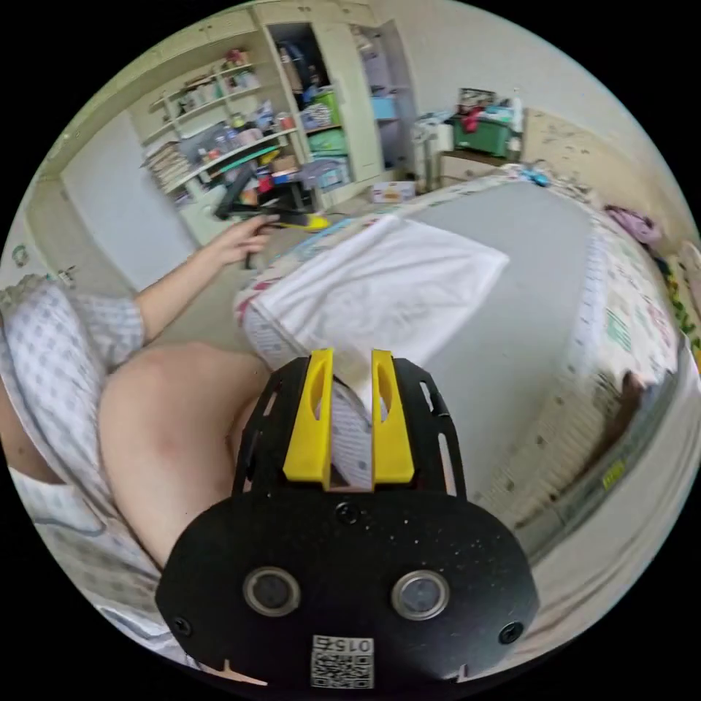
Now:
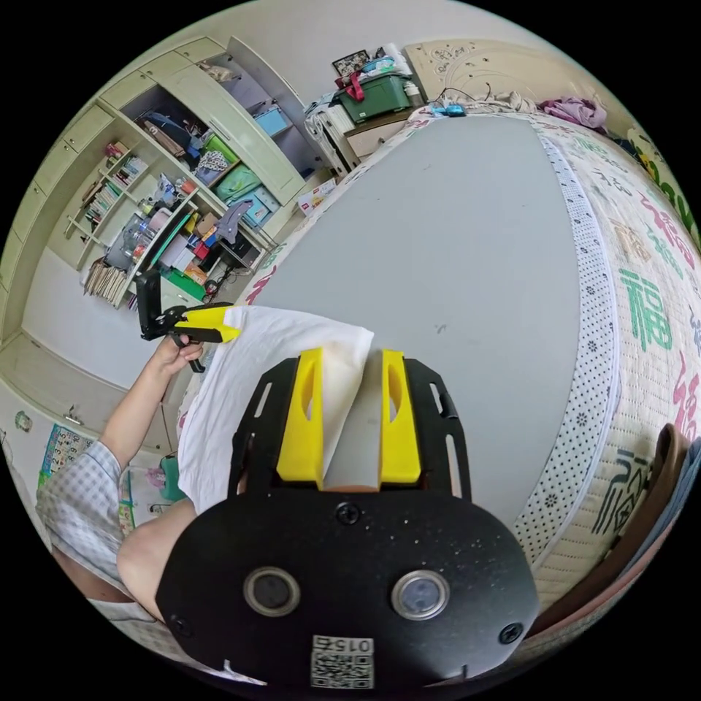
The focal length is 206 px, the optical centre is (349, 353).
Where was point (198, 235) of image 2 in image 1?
[270, 169]
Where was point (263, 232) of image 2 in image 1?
[328, 196]
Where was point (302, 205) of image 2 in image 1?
[374, 190]
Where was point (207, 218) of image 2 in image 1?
[287, 158]
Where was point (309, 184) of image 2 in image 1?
[385, 175]
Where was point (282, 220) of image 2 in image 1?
[349, 194]
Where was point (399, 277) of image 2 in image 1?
[514, 251]
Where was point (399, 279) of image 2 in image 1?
[513, 252]
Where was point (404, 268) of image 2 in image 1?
[515, 249]
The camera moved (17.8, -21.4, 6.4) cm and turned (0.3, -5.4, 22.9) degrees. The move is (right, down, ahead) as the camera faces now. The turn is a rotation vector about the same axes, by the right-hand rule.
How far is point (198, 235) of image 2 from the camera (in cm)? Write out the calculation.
Match in image 1: (270, 169)
Lens distortion: too large to triangulate
Depth by eye ≈ 136.9 cm
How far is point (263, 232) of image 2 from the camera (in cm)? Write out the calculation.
Match in image 1: (328, 196)
Lens distortion: too large to triangulate
Depth by eye ≈ 156.7 cm
